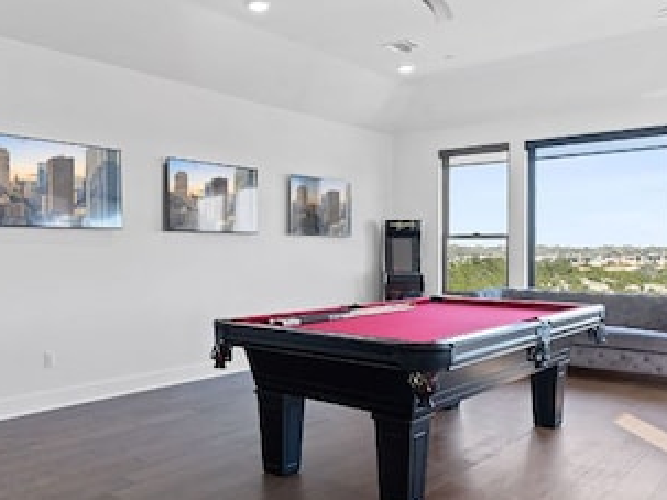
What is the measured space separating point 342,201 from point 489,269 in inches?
77.8

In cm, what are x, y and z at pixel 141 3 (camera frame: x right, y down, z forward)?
(-144, -184, 509)

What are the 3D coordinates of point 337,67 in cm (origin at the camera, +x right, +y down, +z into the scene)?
(3, -185, 705)

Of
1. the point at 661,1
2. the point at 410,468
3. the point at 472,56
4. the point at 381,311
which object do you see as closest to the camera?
the point at 410,468

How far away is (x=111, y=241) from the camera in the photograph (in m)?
5.79

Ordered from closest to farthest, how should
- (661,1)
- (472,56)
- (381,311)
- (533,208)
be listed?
(381,311) < (661,1) < (472,56) < (533,208)

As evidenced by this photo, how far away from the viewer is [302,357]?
3.57m

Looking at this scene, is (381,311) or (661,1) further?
(661,1)

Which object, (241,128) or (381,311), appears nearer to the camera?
(381,311)

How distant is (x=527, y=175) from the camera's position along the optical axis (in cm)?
815

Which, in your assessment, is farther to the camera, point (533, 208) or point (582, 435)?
point (533, 208)

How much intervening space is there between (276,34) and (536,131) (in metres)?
3.49

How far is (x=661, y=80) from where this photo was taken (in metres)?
6.95

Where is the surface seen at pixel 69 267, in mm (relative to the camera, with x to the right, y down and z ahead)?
(-2151, 143, 5471)

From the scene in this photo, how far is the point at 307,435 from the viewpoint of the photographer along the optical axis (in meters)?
4.70

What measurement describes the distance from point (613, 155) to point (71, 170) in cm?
561

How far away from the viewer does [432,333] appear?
3474 mm

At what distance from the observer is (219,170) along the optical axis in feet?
22.1

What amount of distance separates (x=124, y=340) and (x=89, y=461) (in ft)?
6.44

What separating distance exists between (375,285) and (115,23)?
490 centimetres

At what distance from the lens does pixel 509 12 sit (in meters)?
5.63

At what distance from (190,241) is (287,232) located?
1.39m

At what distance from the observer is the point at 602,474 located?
3.94 metres
